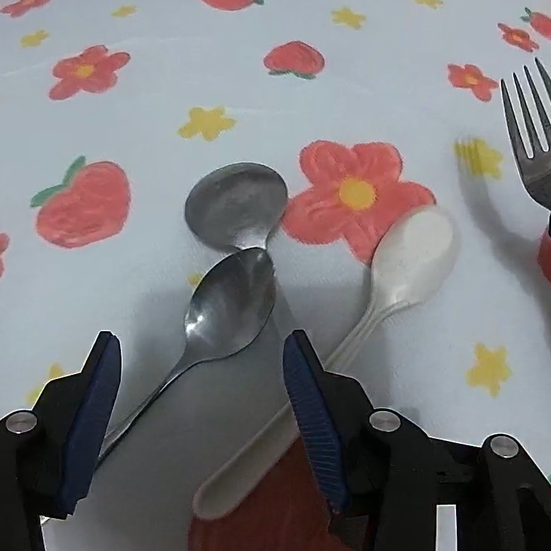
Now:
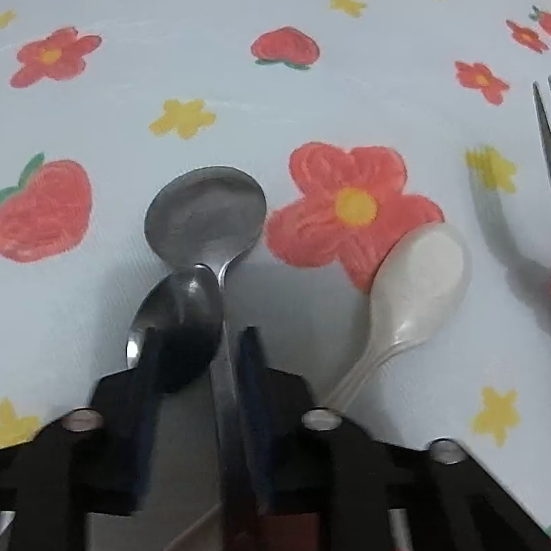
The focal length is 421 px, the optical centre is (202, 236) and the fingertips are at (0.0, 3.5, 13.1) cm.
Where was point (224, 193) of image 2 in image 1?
[253, 184]
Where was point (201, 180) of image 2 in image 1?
[232, 174]
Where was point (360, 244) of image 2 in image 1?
[362, 224]
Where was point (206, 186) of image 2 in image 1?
[237, 179]
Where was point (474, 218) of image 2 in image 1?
[462, 200]
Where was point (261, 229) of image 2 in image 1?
[282, 214]
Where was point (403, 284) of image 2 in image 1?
[399, 255]
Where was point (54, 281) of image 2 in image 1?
[100, 262]
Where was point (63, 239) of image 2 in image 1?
[106, 227]
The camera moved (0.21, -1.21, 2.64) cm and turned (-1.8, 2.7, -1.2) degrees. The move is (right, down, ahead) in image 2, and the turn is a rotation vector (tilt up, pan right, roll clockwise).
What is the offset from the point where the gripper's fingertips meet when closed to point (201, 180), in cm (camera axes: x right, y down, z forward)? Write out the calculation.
In image 1: (232, 174)
Lens distortion: small
Corrected for the turn = (232, 174) rotated by (1.8, -2.7, 1.2) degrees = (214, 161)
Shift in y = 161 − 180 = -19 px
Pixels from centre = 161 − 236 = -75 px
Depth = (focal length × move down − pixels from centre × move ahead) ÷ shift = (421 × (-1.21) − (-75) × 2.64) ÷ (-19) = (-509.41 − (-198)) ÷ (-19) = -311.41 ÷ (-19) = 16.4 cm
Right of the camera = (x − centre x) × depth ÷ focal length = (201 − 202) × 16.4 ÷ 421 = 0.0 cm
Down from the camera = (y − centre y) × depth ÷ focal length = (180 − 236) × 16.4 ÷ 421 = -2.2 cm
From the fingertips = (right, down, depth) − fingertips = (0.0, -2.2, 16.4) − (0.0, 3.5, 13.1) = (0.0, -5.7, 3.3) cm
Between the fingers? no
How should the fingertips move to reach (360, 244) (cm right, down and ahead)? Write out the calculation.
In image 1: (362, 224)
Lens distortion: small
Corrected for the turn = (362, 224) rotated by (1.8, -2.7, 1.2) degrees = (340, 214)
Shift in y = 214 − 244 = -30 px
Pixels from centre = 214 − 236 = -22 px
Depth = (focal length × move down − pixels from centre × move ahead) ÷ shift = (421 × (-1.21) − (-22) × 2.64) ÷ (-30) = (-509.41 − (-58.08)) ÷ (-30) = -451.33 ÷ (-30) = 15.0 cm
Right of the camera ≈ 6.0 cm
Down from the camera ≈ 0.3 cm
From the fingertips = (right, down, depth) − fingertips = (6.0, 0.3, 15.0) − (0.0, 3.5, 13.1) = (6.0, -3.2, 1.9) cm
Between the fingers? no
